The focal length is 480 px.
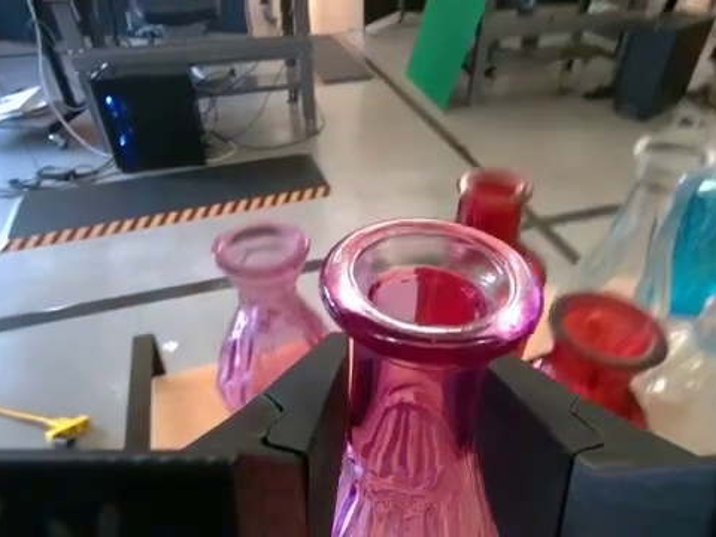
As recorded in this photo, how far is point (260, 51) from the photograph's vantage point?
9.143 ft

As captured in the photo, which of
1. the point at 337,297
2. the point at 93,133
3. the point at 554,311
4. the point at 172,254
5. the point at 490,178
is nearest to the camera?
the point at 337,297

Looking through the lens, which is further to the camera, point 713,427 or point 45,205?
point 45,205

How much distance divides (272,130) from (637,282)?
2981mm

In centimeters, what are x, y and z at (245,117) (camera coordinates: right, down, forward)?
(-73.3, -98.8, 317.4)

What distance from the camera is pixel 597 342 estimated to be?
0.153m

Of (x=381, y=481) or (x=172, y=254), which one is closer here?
(x=381, y=481)

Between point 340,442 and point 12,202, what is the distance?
2870mm

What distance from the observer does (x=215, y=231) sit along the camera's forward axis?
85.10 inches

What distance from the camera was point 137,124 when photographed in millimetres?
2501

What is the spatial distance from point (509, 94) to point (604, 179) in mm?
1283

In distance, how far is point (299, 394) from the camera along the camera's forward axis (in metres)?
0.074

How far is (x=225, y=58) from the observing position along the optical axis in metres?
2.737

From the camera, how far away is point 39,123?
2836 mm

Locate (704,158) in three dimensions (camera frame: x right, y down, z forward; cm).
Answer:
(15.6, -4.9, 21.2)

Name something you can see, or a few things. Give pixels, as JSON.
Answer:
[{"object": "pink vase", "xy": [428, 322]}]

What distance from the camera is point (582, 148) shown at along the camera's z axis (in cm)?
283.6

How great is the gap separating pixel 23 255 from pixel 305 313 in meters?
2.292
